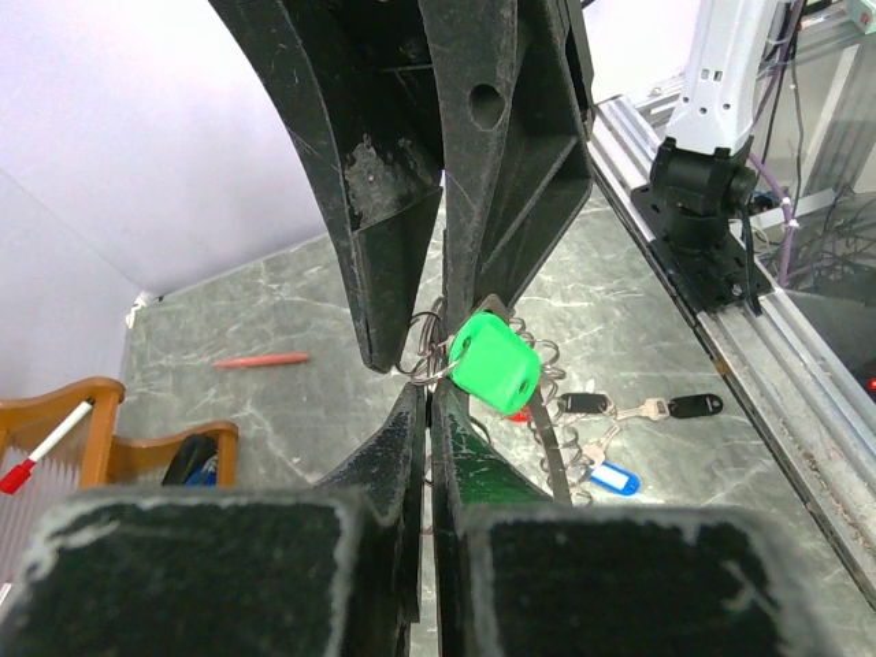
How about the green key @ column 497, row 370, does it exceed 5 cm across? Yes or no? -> no
